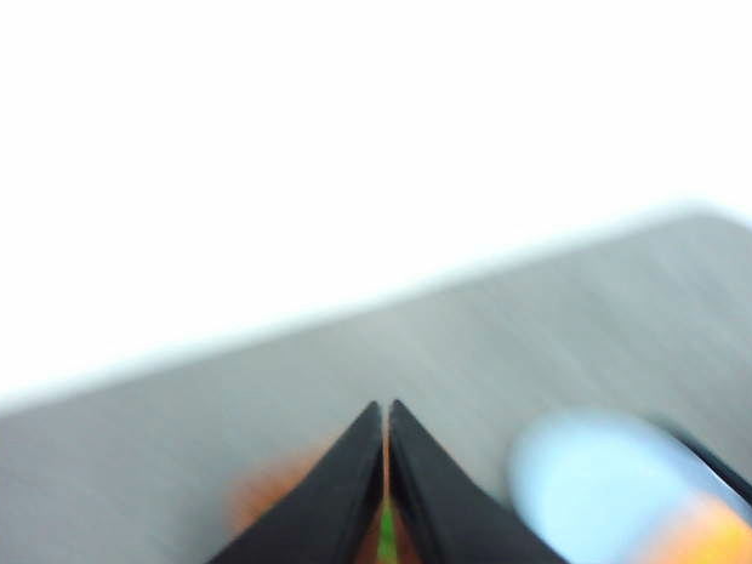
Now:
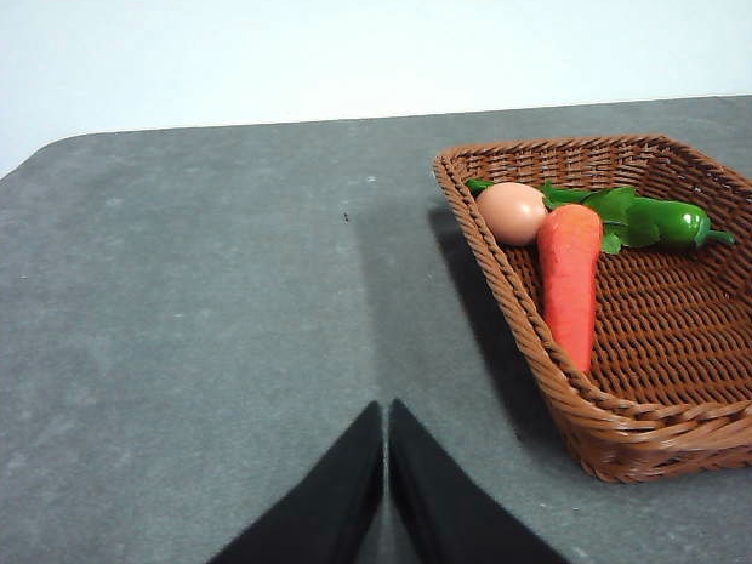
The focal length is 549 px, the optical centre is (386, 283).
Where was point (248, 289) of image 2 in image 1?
out of view
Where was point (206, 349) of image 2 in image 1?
out of view
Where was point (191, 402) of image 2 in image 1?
out of view
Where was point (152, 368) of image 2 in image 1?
out of view
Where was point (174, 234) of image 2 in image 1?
out of view
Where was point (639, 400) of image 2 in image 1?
out of view
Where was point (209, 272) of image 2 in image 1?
out of view
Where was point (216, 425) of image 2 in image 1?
out of view
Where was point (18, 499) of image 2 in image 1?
out of view
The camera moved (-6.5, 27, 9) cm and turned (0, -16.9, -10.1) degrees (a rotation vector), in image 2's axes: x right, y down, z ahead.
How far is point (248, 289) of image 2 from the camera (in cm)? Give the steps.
Same point in image 1: out of view, so can't triangulate
Depth by eye ≈ 38.7 cm
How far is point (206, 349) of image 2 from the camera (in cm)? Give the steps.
Same point in image 1: out of view, so can't triangulate
Depth by eye ≈ 33.2 cm
